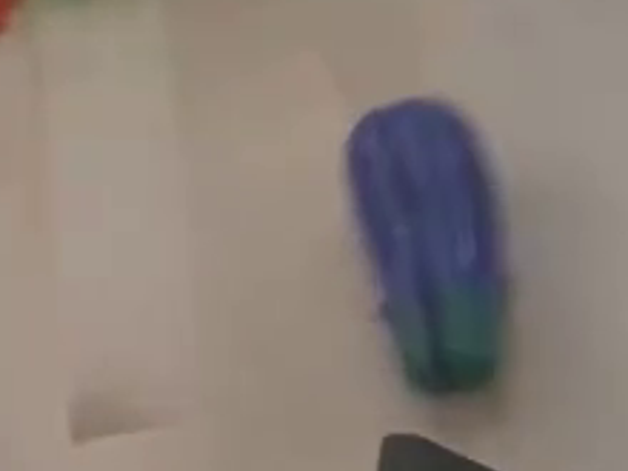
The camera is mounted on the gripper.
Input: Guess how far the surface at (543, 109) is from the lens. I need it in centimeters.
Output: Maybe 26.7 centimeters.
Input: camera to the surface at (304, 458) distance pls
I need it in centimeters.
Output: 23.0 centimeters from the camera.
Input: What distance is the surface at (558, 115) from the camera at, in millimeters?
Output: About 265 millimeters from the camera.
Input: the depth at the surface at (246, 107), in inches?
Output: It's about 11.5 inches away.
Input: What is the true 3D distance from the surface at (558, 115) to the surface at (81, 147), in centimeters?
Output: Somewhere around 14.2 centimeters.
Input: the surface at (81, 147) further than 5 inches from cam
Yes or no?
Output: Yes
